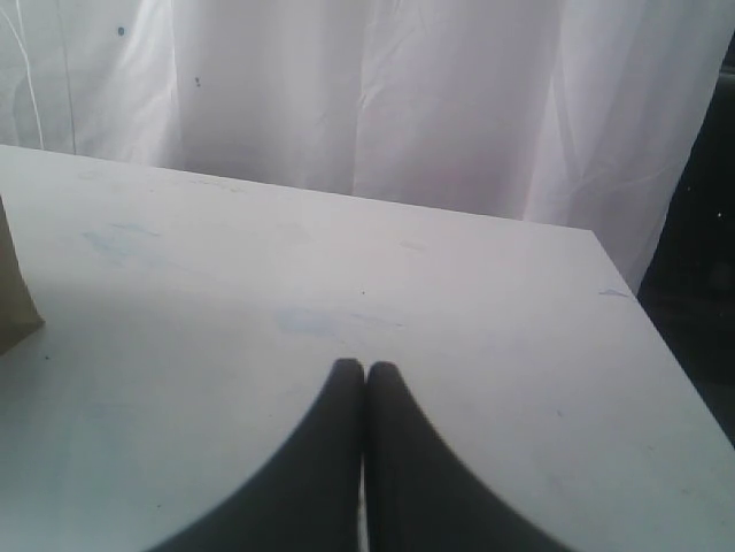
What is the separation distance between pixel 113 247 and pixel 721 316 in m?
2.087

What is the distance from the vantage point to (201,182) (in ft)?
2.325

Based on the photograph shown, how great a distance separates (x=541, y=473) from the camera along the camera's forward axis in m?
0.358

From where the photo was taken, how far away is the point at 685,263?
1926 mm

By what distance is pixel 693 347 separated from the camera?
73.17 inches

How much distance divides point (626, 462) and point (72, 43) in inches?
32.25

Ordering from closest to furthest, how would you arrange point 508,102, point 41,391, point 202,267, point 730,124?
point 41,391 < point 202,267 < point 508,102 < point 730,124

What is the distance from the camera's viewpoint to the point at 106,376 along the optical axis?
1.266 feet

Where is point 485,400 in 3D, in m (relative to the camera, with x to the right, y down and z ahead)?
(0.086, 0.107, 0.411)

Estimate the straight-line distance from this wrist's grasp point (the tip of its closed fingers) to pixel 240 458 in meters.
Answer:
0.248

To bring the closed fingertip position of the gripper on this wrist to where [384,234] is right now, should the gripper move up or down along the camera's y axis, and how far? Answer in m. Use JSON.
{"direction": "up", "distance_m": 0.053}

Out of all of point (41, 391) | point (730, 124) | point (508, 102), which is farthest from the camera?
point (730, 124)

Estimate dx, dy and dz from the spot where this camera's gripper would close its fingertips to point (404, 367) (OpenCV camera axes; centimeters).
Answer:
(3.0, 5.6, 31.3)

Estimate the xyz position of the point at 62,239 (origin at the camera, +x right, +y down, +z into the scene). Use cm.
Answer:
(-28.7, -1.2, 54.1)

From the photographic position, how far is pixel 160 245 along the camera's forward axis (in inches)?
21.83

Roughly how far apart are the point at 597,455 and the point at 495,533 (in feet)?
1.178

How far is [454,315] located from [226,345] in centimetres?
20.0

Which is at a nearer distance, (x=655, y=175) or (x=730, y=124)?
(x=655, y=175)

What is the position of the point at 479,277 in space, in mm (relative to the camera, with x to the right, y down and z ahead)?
(115, 26, 577)

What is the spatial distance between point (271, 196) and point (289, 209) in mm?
46

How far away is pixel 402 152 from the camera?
0.782m

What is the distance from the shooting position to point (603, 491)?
1.151 feet

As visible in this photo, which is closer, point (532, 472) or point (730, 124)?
point (532, 472)

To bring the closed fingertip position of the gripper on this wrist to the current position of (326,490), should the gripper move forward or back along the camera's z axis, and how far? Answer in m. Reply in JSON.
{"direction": "back", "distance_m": 0.049}

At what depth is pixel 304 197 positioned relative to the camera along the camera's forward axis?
27.92 inches

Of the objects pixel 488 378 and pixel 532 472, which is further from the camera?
pixel 488 378

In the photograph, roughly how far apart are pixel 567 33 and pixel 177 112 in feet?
1.702
